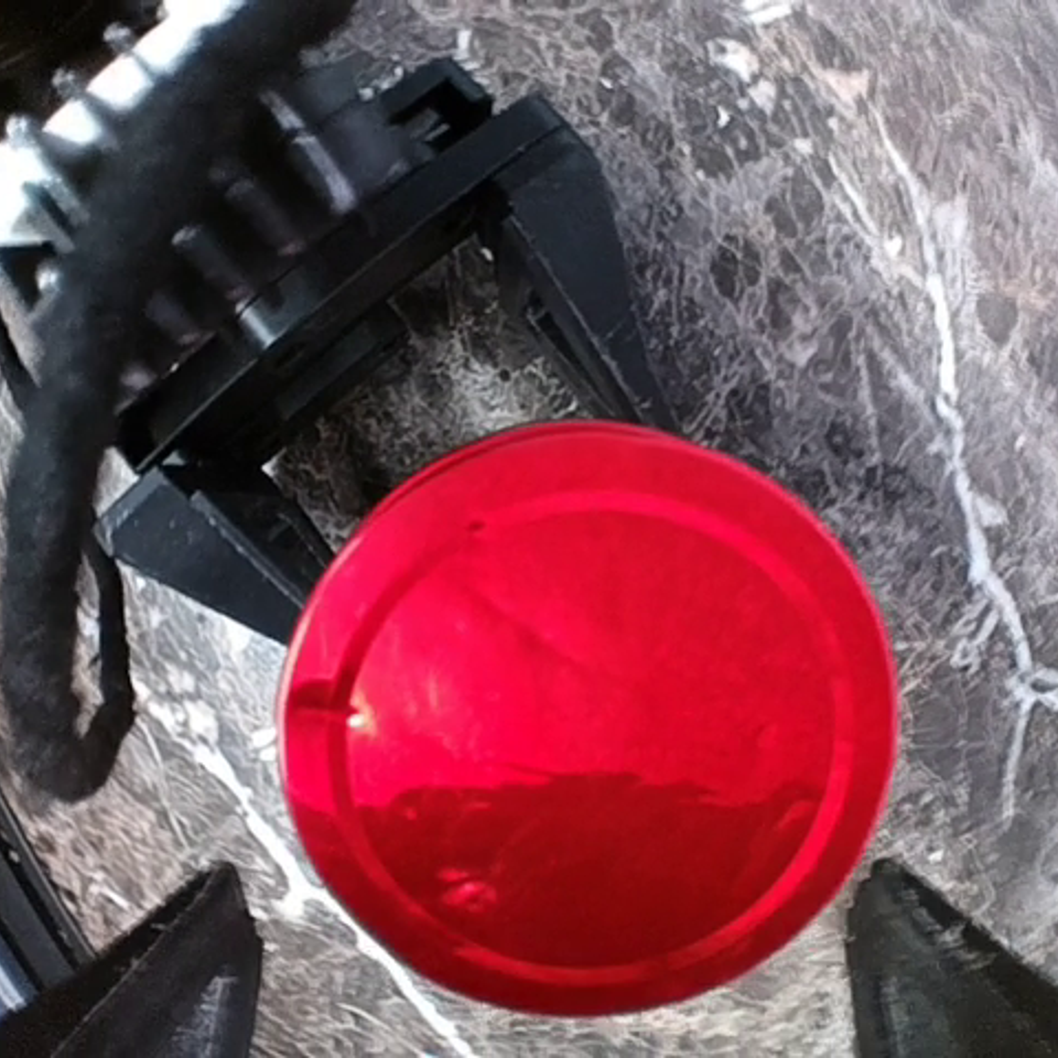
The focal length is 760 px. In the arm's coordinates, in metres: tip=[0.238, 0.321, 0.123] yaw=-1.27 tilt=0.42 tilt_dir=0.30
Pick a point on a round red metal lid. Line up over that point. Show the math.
Round red metal lid: pixel (594, 717)
Where the gripper would land: (552, 913)
Error right in the picture: about 0.005 m
Error up in the picture: about 0.035 m
Picture right, in the arm's axes = (cos(yaw), sin(yaw)) = (cos(-1.27), sin(-1.27)) = (0.296, -0.955)
Picture up, in the arm's axes = (-sin(yaw), cos(yaw)) = (0.955, 0.296)
Move = error right * picture right + error up * picture up = 0.005 * (0.296, -0.955) + 0.035 * (0.955, 0.296) = (0.035, 0.006) m
New position = tip + move = (0.238, 0.321) + (0.035, 0.006) = (0.273, 0.327) m
Length of the move = sqrt(0.035^2 + 0.006^2) = 0.036 m
Lined up before moving (within 0.02 m)? 0.036 >= 0.02, so no
